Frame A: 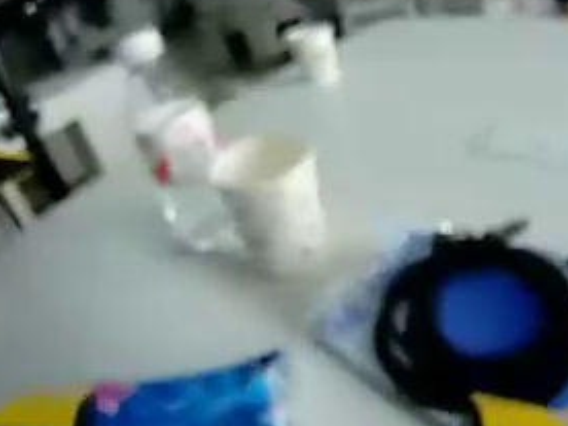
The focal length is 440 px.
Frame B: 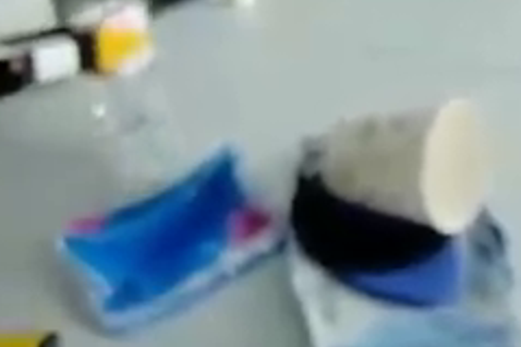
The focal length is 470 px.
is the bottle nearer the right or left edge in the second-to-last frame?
Left
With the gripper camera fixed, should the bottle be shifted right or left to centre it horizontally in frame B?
Right
